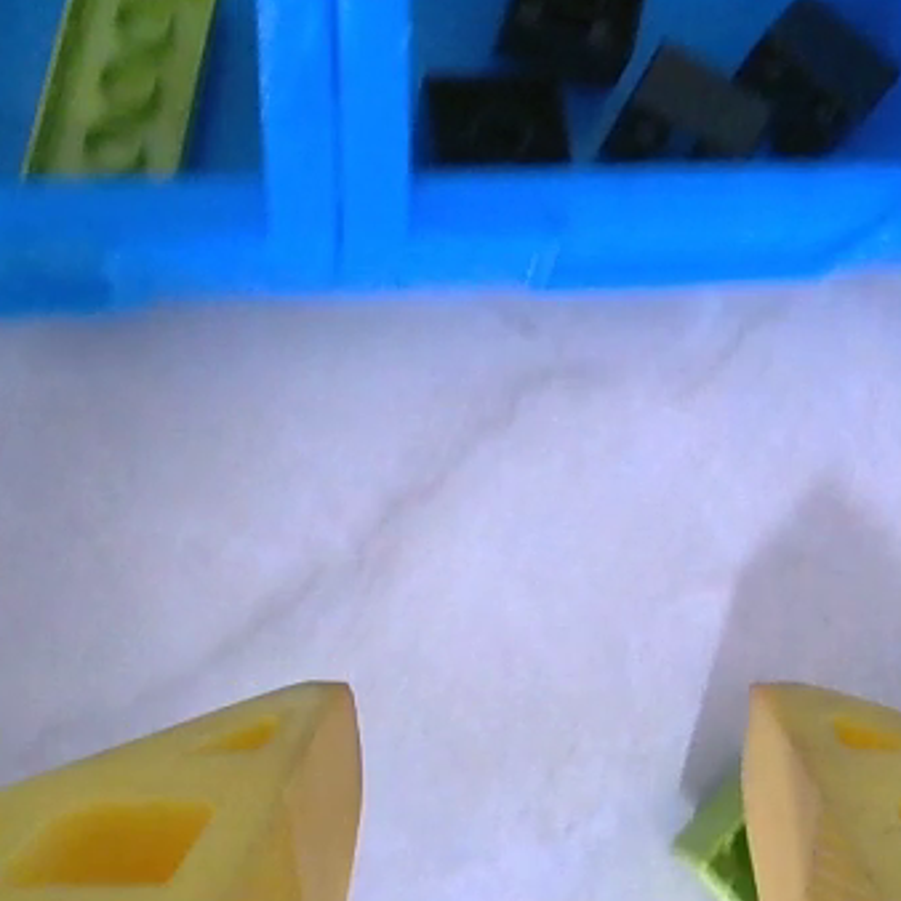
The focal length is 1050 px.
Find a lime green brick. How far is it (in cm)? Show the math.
Location: (121, 89)
Edges: (55, 54), (198, 86)
Span in pixels = √((198 − 55)² + (86 − 54)²) = 147 px
Physical span ≈ 3.1 cm
Depth = focal length × physical span / span in pixels = 1050 × 3.1 / 147 = 22.1 cm
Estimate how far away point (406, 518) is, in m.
0.24
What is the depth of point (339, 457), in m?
0.24
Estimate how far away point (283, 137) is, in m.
0.17
